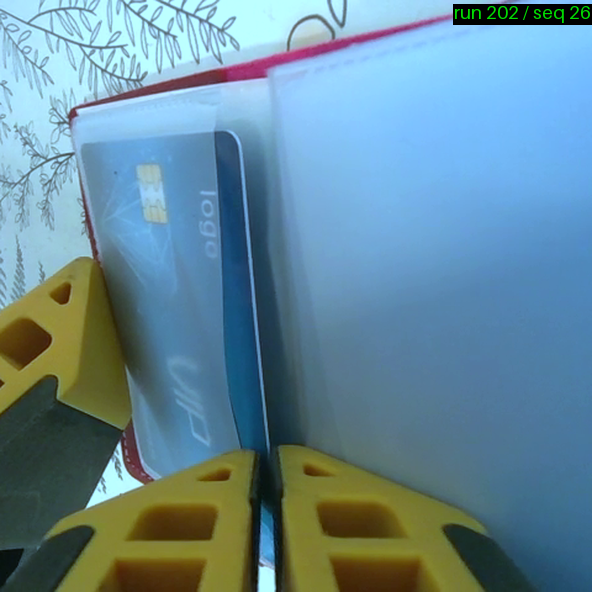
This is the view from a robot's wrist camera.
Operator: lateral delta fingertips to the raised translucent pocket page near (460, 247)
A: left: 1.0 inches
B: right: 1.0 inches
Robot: B: right: 1.0 inches
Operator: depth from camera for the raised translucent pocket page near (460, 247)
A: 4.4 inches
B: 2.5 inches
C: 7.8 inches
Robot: B: 2.5 inches
